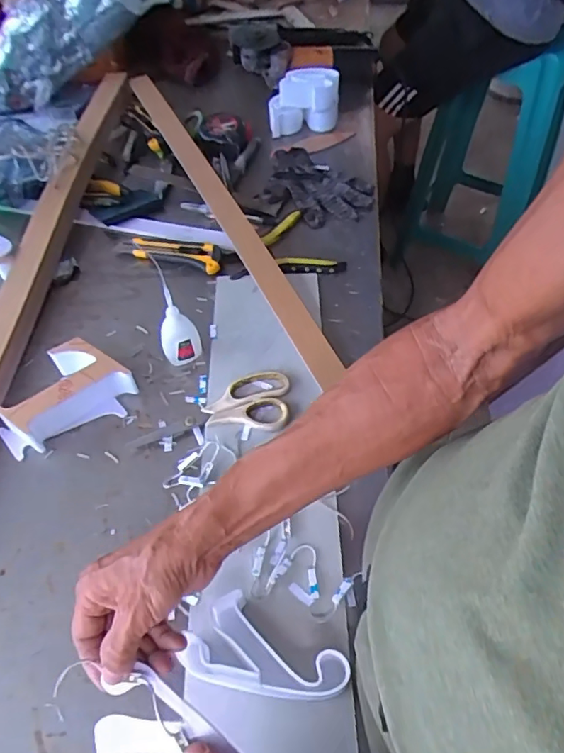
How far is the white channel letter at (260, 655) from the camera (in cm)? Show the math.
Edge pixels: (202, 606), (342, 691)
Real size ≈ 13.5 cm
Apparent size = √((342 - 202)² + (691 - 606)²) = 164 px
Focal length ≈ 530 px
Distance = focal length × real size / apparent size = 530 × 13.5 / 164 = 43.6 cm
